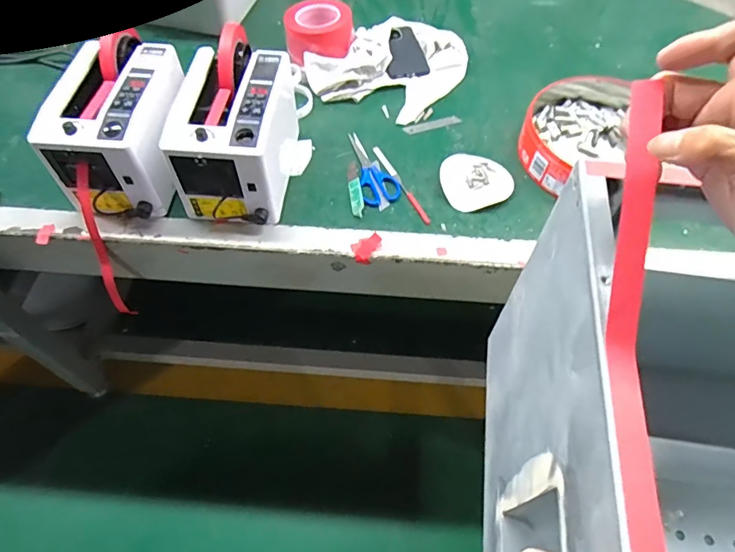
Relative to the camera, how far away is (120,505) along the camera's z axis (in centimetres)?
117.4

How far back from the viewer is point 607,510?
234 millimetres

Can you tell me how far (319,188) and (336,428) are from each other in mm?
713

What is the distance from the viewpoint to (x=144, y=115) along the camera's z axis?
0.609 metres

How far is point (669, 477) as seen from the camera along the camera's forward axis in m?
0.512

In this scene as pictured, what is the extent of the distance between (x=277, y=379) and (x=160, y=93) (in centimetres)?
81.4

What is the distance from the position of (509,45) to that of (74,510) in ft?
4.687

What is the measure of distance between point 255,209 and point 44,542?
1004mm

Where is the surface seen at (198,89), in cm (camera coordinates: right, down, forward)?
(-22.2, -24.6, 62.7)

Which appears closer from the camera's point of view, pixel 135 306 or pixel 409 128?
pixel 409 128

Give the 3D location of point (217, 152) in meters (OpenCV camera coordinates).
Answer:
(-0.184, -0.152, 0.587)

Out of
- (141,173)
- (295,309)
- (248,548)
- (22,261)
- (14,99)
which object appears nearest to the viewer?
(141,173)

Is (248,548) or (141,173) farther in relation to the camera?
(248,548)

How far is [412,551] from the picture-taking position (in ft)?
3.616

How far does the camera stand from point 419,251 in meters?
0.662

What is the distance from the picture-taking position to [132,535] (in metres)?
1.157

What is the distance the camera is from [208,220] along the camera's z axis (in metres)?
0.684

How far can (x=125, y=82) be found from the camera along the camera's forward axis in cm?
63.7

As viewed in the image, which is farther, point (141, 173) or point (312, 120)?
point (312, 120)

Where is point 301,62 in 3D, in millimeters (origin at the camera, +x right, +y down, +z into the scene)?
(-119, -383, 853)

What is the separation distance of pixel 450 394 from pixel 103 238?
84.8cm

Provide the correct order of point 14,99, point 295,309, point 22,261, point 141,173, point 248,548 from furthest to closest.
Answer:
point 295,309 > point 248,548 > point 14,99 > point 22,261 > point 141,173

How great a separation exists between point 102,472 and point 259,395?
16.61 inches
